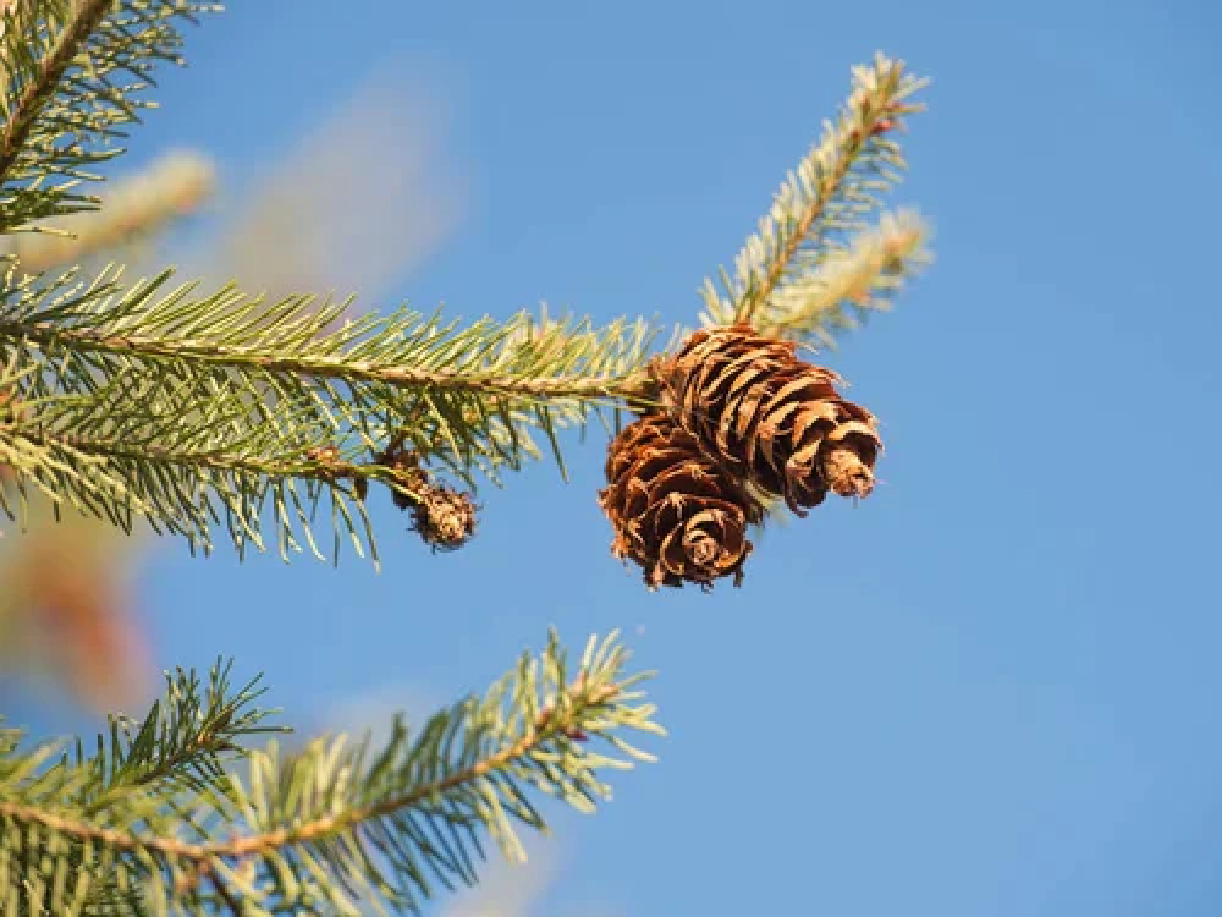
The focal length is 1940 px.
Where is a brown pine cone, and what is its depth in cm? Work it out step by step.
Pixel: (771, 416)
Edge pixels: (678, 353), (873, 485)
Size in pixels = √((873 - 678)² + (485 - 353)²) = 235 px
True size ≈ 6.0 cm
Depth = focal length · true size / size in pixels = 1940 · 6.0 / 235 = 49.5 cm
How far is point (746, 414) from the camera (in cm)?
49.1
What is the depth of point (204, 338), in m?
0.478
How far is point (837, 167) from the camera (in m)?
0.606
